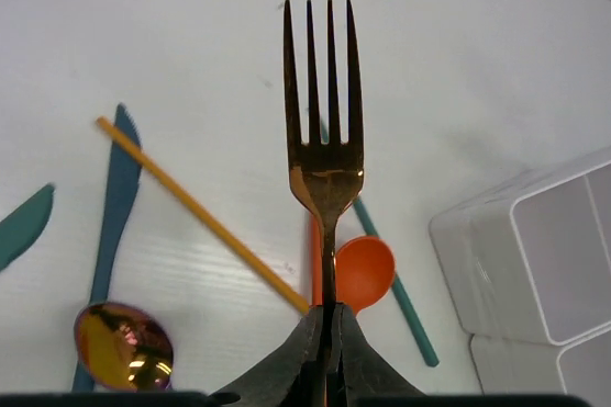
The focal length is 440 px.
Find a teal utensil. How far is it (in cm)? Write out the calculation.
Pixel: (18, 232)
Edge pixels: (10, 215), (33, 243)
Span in pixels = √((33 - 10)² + (243 - 215)²) = 36 px
Real span ≈ 1.4 cm
Distance = focal length · real span / span in pixels = 440 · 1.4 / 36 = 17.1 cm
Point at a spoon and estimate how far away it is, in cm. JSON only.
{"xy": [125, 350], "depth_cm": 18.6}
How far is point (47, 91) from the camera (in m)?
0.190
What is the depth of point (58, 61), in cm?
19.3
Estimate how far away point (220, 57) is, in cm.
23.3
